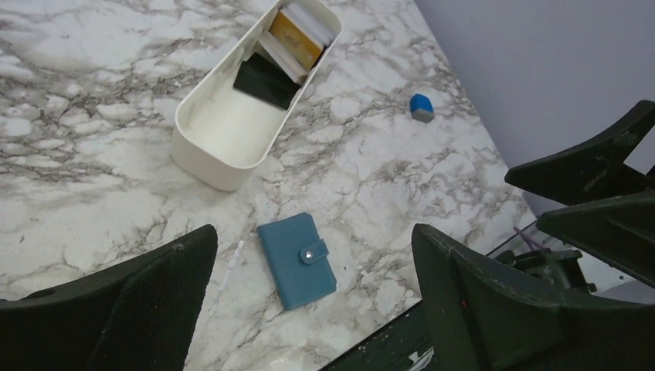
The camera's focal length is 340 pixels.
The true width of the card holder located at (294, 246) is 2.9 in.
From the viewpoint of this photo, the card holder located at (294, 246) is 16.3 in away.
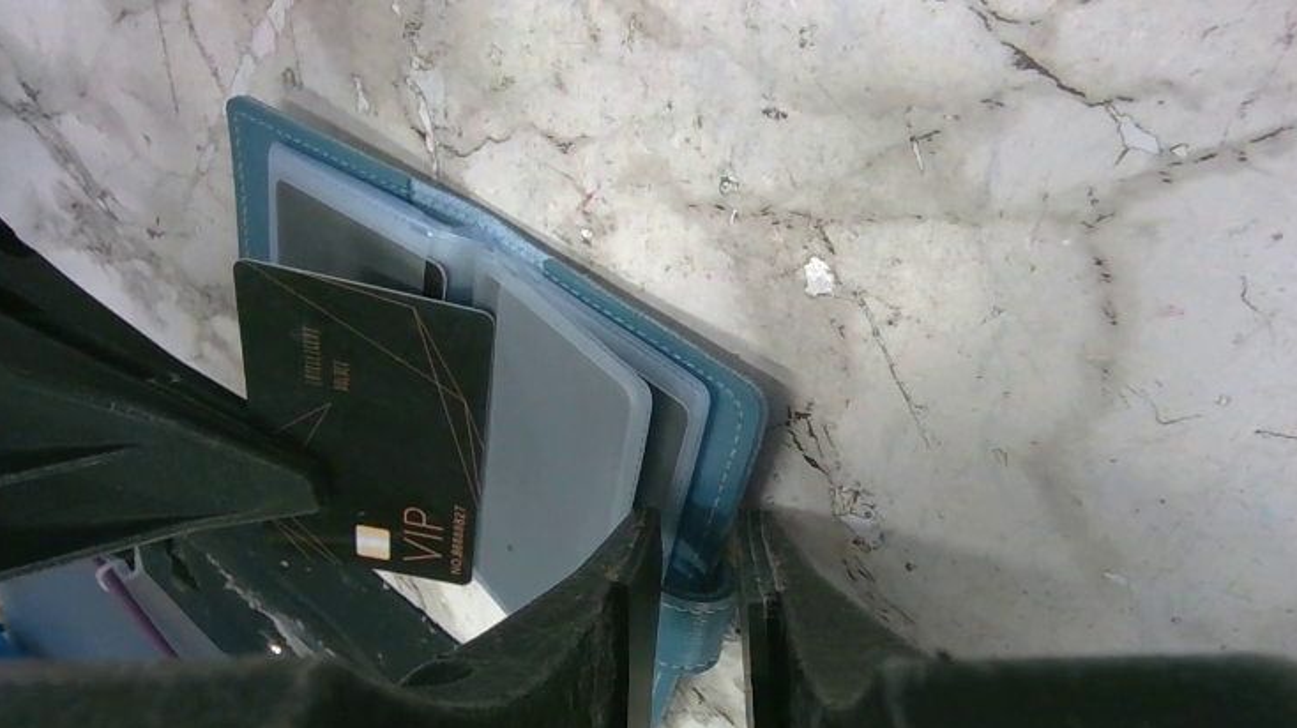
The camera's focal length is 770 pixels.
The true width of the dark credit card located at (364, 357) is 2.2 in.
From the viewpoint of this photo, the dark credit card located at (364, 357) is 6.7 in away.
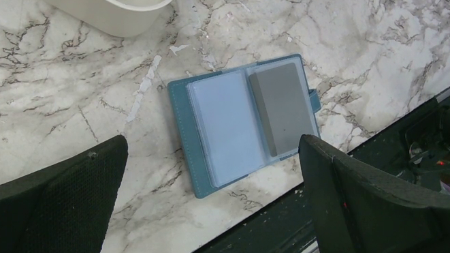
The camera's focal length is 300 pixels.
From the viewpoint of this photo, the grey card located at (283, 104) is 11.8 in away.
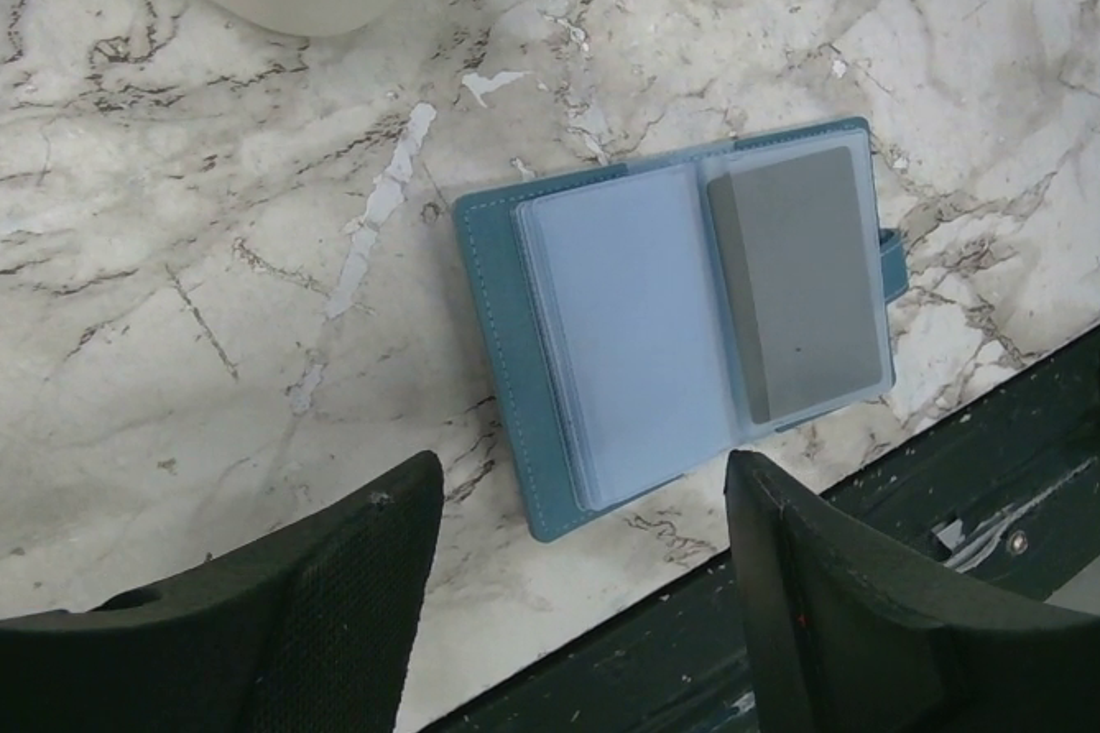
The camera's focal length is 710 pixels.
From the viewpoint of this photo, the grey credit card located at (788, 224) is 9.3 in away.
